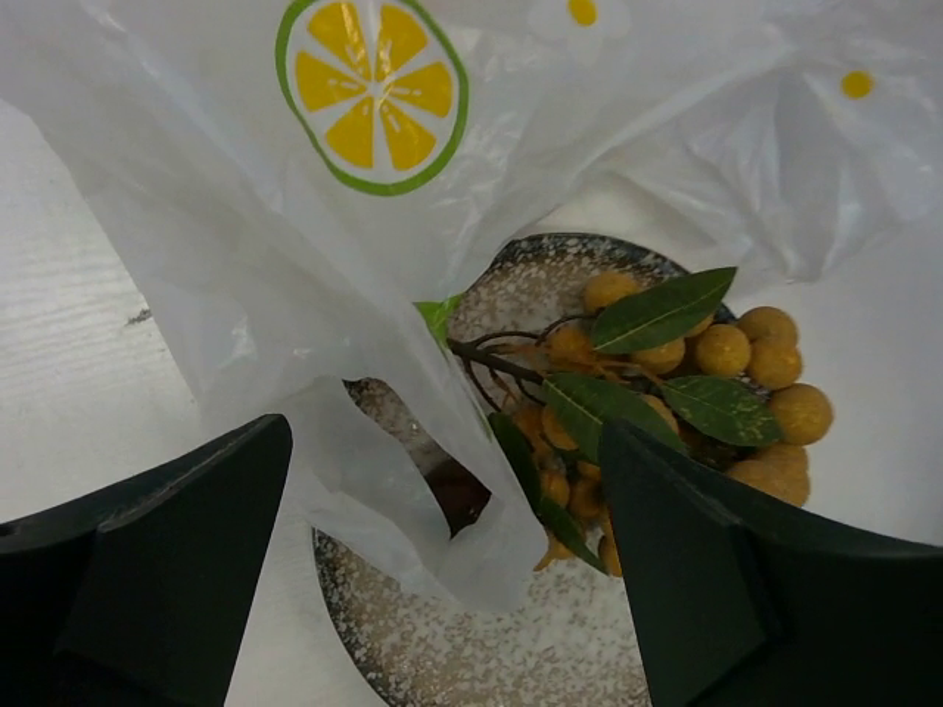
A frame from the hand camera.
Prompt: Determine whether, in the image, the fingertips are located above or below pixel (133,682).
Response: The fingertips appear above pixel (133,682) in the image.

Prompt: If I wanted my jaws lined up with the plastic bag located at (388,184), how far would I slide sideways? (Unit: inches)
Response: My estimate is 0.8 inches to the left.

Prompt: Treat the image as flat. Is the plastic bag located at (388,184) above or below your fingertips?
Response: The plastic bag located at (388,184) appears above the fingertips in the image.

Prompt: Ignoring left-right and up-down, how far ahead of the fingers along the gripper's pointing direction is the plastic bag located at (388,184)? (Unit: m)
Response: 0.080 meters in the pointing direction.

